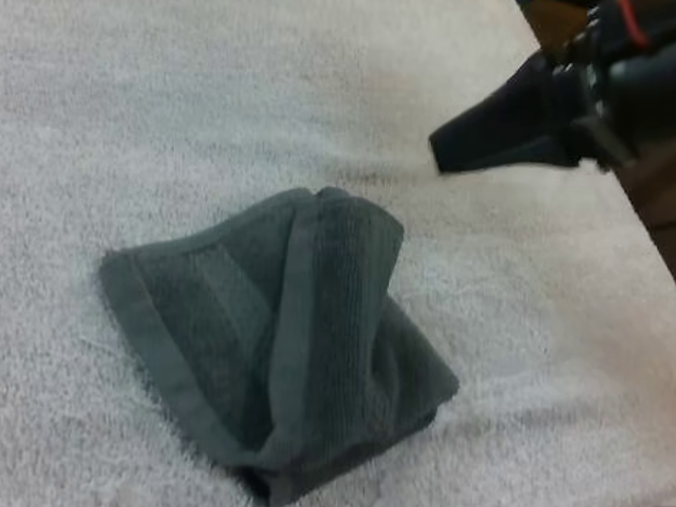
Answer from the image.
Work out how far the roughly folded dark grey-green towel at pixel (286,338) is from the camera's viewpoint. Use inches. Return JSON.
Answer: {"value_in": 14.1}
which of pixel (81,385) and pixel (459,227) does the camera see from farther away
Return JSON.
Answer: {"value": "pixel (459,227)"}
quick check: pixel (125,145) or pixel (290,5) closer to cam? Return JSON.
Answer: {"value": "pixel (125,145)"}
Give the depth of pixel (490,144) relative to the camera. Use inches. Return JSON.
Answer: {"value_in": 15.1}
